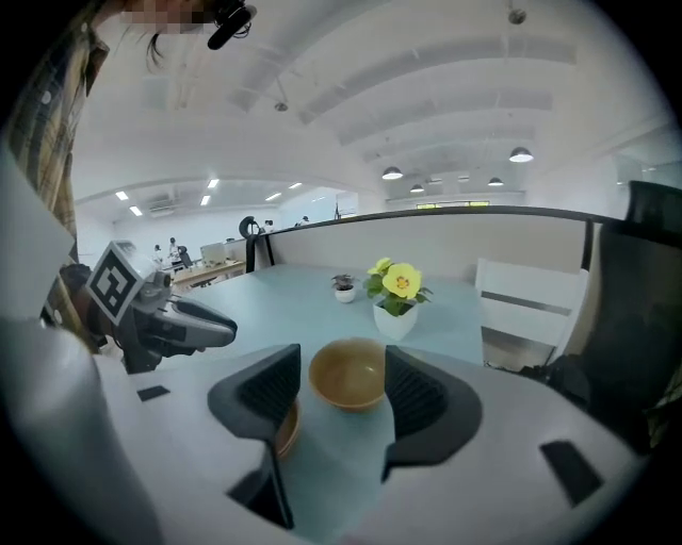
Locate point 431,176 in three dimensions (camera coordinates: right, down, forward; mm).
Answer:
(3052, -3183, 4616)

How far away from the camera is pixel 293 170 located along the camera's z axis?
3225 mm

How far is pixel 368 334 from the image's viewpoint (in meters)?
0.321

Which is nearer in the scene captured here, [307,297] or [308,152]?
[307,297]

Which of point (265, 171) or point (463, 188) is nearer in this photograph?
point (265, 171)

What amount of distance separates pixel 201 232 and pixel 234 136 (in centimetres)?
302.8

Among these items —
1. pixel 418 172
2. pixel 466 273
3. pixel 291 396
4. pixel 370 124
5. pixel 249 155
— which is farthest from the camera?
pixel 418 172

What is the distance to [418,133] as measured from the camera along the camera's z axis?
311.9cm

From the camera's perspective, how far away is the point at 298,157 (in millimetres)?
3201

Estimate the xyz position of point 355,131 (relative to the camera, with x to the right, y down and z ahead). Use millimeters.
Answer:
(349, -3494, 3320)

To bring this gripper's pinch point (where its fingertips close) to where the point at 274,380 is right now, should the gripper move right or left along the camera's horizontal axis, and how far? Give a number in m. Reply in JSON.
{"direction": "left", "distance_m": 0.025}

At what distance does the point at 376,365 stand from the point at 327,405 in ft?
0.297

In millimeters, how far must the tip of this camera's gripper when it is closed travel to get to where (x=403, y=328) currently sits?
217

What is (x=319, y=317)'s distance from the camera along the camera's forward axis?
1.348ft

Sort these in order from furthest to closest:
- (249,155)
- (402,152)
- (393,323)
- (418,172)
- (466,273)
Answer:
(418,172)
(402,152)
(249,155)
(466,273)
(393,323)

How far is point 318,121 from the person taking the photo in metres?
3.009

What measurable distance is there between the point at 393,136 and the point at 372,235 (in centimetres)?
443.8

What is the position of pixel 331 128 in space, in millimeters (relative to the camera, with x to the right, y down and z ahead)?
(-240, -3519, 3236)

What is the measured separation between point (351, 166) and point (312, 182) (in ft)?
4.734

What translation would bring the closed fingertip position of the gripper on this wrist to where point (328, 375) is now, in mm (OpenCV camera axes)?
(-12, 106, 109)

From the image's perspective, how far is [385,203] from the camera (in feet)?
18.977

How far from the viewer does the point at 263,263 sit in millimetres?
1410

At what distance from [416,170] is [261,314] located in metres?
6.364

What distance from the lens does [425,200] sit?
16.499 ft

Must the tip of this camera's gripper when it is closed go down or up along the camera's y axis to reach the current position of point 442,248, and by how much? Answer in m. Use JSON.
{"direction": "up", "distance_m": 0.130}

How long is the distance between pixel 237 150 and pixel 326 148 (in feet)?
7.335

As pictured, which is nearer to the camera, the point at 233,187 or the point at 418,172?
the point at 233,187
